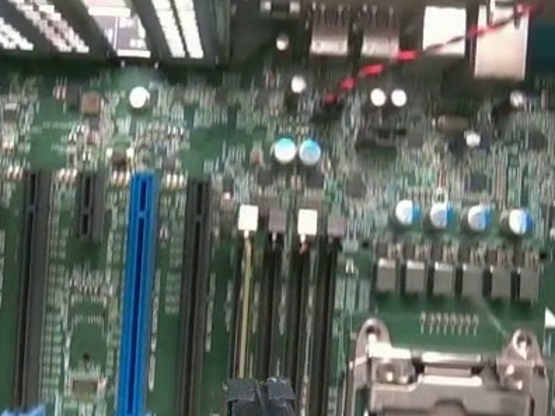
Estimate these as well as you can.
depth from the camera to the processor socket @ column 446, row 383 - 207 mm
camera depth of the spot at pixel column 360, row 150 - 213 mm
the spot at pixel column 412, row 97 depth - 214 mm
